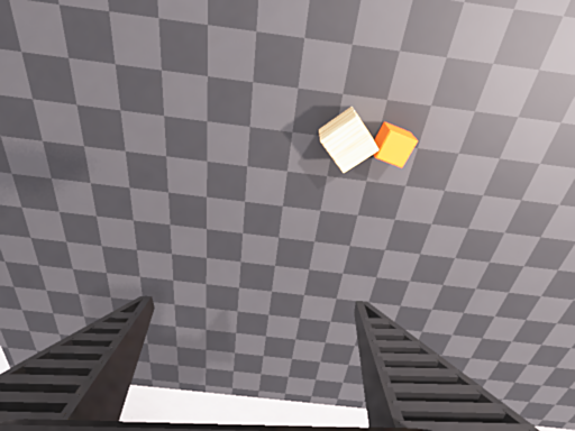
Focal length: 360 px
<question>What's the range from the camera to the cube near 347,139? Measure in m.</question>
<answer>0.194</answer>
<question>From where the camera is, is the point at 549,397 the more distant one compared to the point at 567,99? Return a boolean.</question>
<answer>True</answer>
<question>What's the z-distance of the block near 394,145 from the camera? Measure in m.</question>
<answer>0.201</answer>
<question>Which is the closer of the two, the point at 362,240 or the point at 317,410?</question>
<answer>point at 362,240</answer>
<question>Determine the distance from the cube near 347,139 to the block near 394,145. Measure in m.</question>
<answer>0.028</answer>
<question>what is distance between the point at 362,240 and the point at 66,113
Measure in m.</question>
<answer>0.206</answer>
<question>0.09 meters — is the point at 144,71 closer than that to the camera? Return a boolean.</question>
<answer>False</answer>
